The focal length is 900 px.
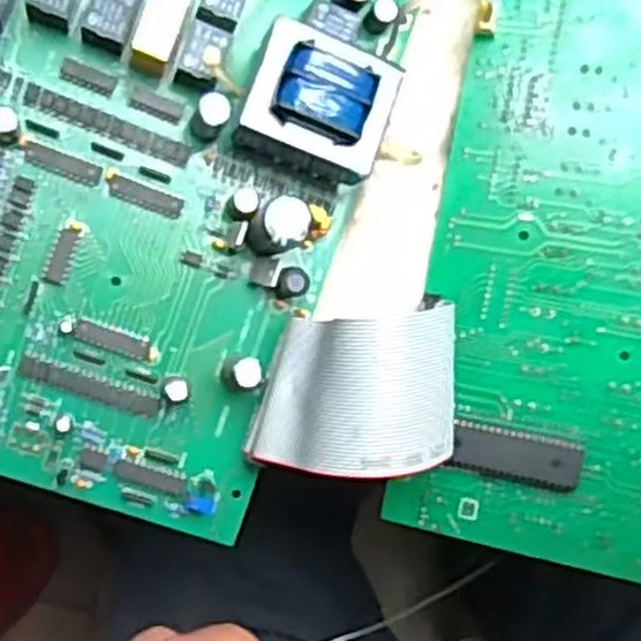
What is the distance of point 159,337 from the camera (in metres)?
0.32

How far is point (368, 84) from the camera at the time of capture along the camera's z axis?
30.7cm

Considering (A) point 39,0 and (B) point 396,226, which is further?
(B) point 396,226

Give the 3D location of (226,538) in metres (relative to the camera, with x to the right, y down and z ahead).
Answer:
(-0.036, 0.082, 0.332)

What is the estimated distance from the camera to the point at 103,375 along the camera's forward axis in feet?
1.04

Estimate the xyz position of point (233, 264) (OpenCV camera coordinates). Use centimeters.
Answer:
(-3.3, -2.0, 33.0)

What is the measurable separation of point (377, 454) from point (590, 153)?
132 millimetres

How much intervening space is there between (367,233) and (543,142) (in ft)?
0.23

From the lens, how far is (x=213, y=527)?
329 mm

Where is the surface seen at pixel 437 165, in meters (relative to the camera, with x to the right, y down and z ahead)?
(0.043, -0.058, 0.341)

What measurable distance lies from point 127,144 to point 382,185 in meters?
0.10

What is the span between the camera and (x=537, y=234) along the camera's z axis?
328 millimetres

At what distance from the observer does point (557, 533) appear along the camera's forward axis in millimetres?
328

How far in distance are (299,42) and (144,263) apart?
0.09 meters

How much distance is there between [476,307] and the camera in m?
0.33

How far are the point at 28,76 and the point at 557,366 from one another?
21.3cm

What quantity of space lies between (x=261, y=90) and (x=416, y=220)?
78 millimetres

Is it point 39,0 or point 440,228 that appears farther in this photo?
point 440,228

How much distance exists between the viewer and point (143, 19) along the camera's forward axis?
30.5cm

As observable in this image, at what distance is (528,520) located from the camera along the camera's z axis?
0.33 metres
